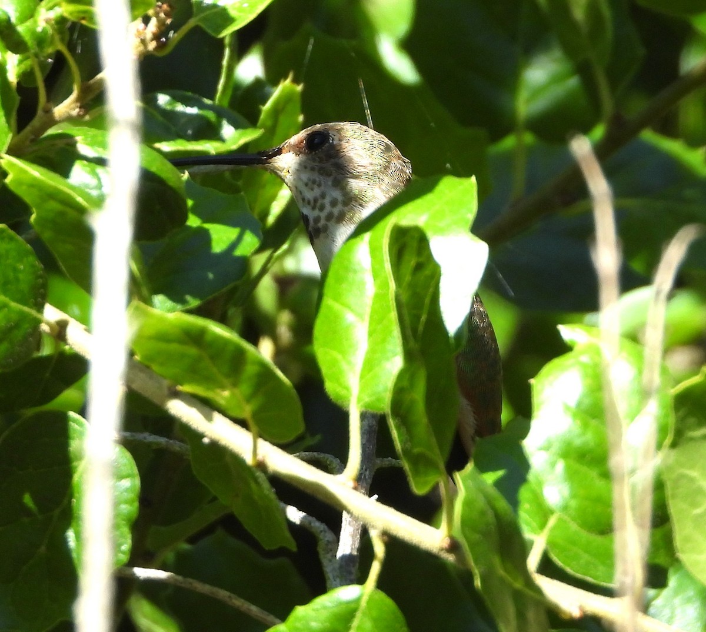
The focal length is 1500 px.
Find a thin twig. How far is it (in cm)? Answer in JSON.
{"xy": [265, 451], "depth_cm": 21.8}
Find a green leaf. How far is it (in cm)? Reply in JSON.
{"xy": [421, 362], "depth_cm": 21.4}
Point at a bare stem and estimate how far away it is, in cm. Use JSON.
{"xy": [363, 488], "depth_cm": 24.9}
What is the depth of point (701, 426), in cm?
22.1
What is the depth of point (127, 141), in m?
0.169
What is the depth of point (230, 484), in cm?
23.8
